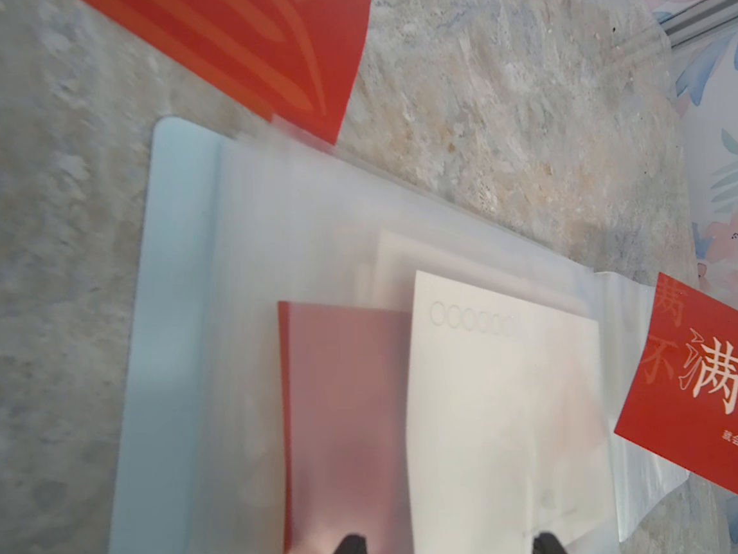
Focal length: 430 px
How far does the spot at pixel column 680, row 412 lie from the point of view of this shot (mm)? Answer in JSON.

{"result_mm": 194}

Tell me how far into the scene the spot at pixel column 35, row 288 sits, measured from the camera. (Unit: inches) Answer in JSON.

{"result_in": 3.9}

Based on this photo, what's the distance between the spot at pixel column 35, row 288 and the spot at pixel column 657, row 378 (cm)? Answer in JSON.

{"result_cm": 24.0}

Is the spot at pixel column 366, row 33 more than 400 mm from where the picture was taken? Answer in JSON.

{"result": false}

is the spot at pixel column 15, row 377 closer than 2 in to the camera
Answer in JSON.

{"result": false}

